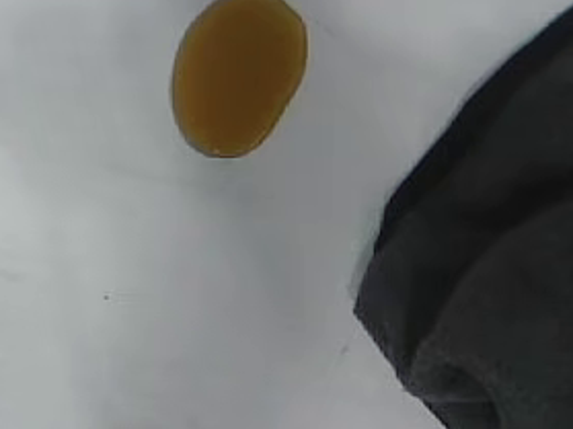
I'd like the distance from the camera to pixel (241, 296). I need it in millimetres.
327
How far from pixel (64, 58) is pixel (233, 360)? I need it in millimetres.
116
How far away from the viewer does pixel (64, 58) sit? I need it in millimetres.
353
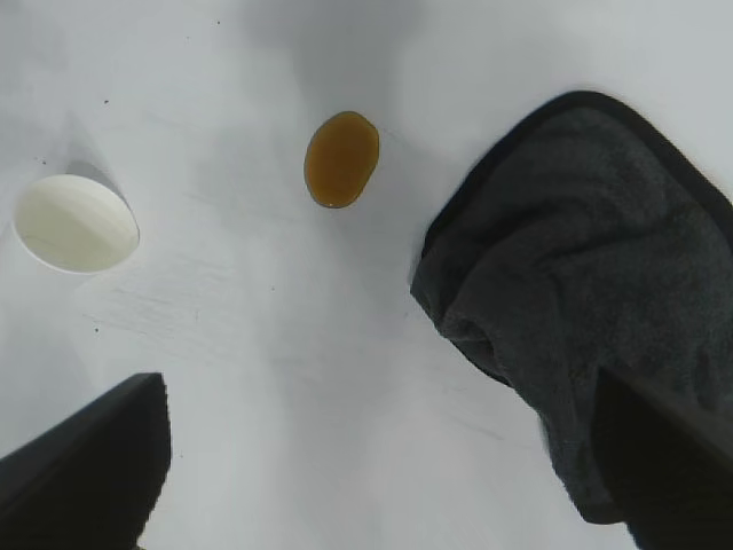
I'd like the distance from the camera to pixel (501, 531). I need it in millimetres.
295
How far from pixel (236, 24) is pixel (646, 29)? I need it in millimetres.
222
How far away from the viewer does pixel (455, 415) sit? I need it in millimetres.
304
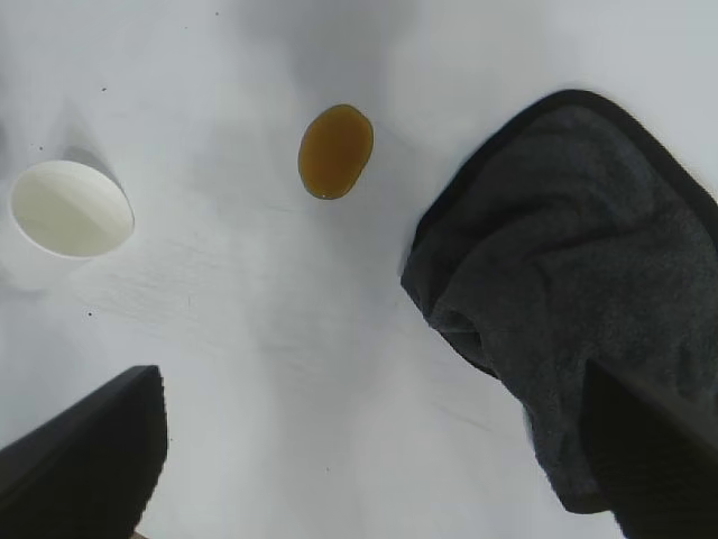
I'd like the distance from the camera to pixel (266, 262). I need it in millimetres.
344
How far from pixel (121, 455) is pixel (259, 414)? I need it in millimetres.
264
How far away from the viewer does pixel (430, 389) sit? I need it in millimetres.
306
